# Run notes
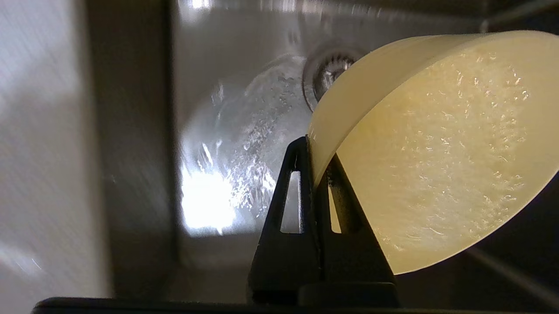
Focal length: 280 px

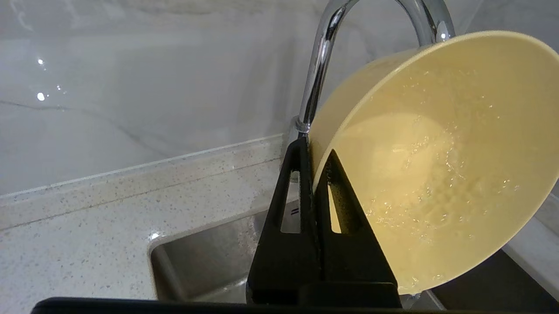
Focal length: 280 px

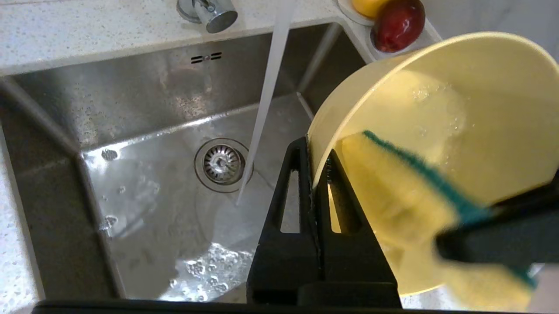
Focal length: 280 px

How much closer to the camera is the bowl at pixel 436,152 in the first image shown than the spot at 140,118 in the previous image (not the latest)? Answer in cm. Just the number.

25.8

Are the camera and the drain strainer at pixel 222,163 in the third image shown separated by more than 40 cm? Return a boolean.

true

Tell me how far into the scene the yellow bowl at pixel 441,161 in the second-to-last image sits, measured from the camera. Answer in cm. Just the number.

17.5

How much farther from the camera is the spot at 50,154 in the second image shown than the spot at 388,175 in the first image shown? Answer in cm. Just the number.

22.7

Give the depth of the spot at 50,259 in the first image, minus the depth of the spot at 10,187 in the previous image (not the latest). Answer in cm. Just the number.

-21.2

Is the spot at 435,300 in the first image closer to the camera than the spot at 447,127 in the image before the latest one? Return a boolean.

false

